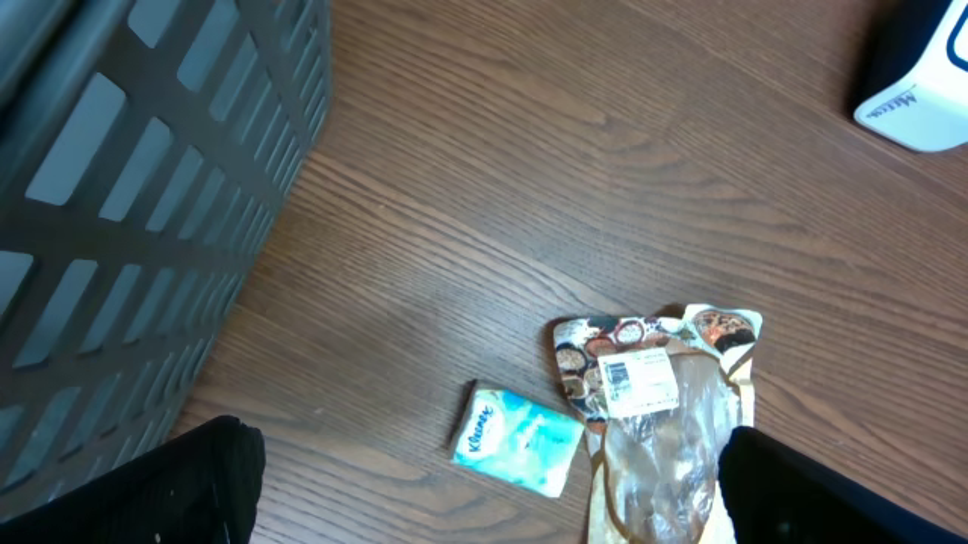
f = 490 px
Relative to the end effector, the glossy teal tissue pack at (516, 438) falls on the right.
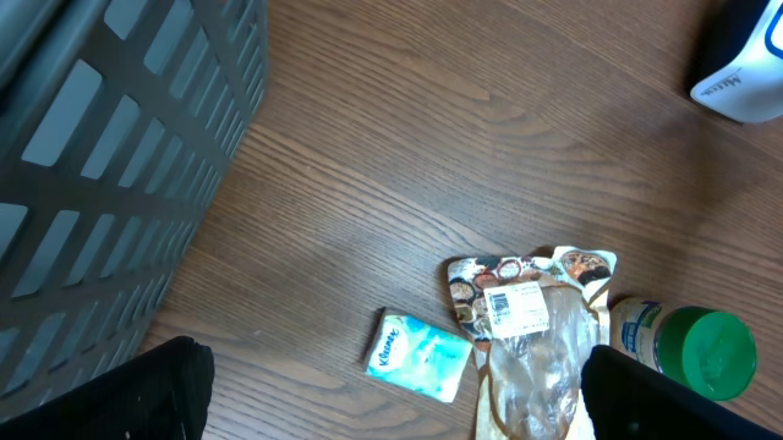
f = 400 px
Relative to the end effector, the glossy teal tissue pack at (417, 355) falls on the right.
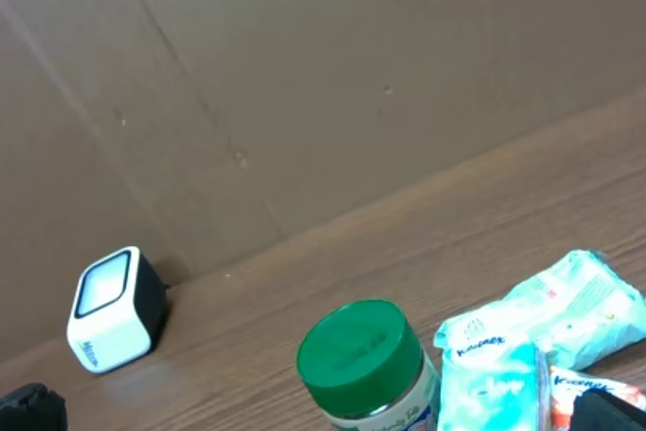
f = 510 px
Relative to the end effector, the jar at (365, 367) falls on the right.
